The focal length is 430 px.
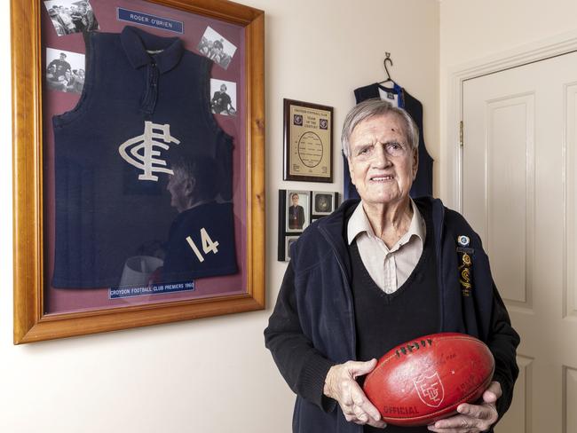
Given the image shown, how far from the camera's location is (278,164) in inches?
68.2

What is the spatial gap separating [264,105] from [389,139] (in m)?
0.66

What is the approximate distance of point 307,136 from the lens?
5.92ft

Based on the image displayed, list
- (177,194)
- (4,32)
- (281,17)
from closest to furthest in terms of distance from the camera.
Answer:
(4,32) < (177,194) < (281,17)

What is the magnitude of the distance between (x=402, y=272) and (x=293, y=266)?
0.99 ft

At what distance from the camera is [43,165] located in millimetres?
1226

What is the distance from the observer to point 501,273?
2.03 m

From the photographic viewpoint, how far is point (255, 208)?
1620 millimetres

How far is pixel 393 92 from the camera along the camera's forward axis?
2109 mm

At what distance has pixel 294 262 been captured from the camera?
122 centimetres

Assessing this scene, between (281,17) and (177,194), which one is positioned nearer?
(177,194)

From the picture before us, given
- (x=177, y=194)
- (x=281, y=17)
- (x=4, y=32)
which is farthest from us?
(x=281, y=17)

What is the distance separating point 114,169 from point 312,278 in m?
0.71

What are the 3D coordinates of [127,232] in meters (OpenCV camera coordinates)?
(-0.51, 0.05, 1.37)

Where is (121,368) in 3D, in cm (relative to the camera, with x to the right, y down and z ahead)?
(-53, 49, 138)

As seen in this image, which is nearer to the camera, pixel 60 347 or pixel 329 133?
pixel 60 347

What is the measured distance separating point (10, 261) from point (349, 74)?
151cm

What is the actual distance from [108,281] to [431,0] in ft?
6.90

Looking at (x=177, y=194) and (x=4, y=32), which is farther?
(x=177, y=194)

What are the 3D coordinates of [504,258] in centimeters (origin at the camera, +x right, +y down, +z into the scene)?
(101, 20, 202)

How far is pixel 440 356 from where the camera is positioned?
908mm

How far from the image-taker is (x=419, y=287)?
42.7 inches

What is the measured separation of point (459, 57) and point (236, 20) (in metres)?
1.25
